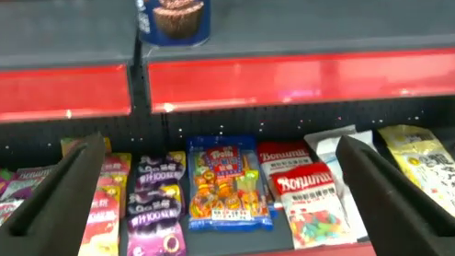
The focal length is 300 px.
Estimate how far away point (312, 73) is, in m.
0.257
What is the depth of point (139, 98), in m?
0.263
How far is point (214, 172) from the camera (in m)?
0.645
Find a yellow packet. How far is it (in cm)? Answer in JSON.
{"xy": [426, 162], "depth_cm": 68.7}
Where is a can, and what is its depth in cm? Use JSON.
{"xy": [173, 6], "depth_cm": 23.2}
